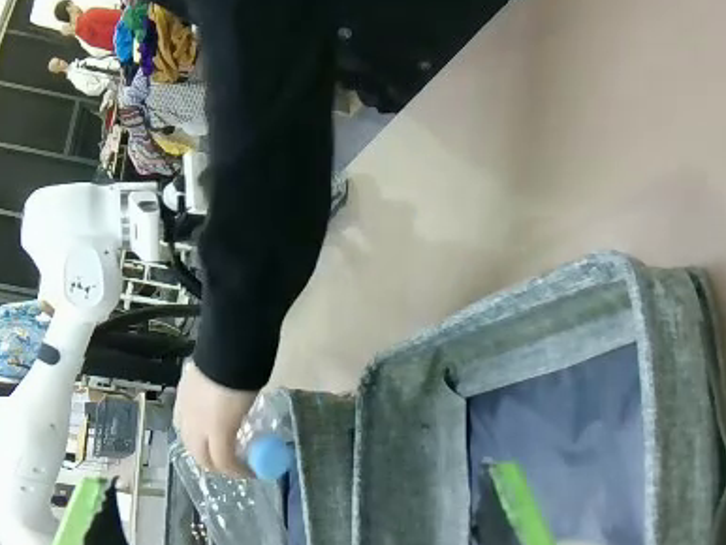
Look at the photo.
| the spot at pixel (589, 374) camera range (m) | 0.427 |
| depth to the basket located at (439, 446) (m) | 0.547 |
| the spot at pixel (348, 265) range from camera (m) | 0.807 |
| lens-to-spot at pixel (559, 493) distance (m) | 0.430 |
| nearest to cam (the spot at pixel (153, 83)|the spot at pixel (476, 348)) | spot at pixel (476, 348) |
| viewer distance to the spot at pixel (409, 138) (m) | 0.723 |
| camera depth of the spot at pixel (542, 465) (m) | 0.451 |
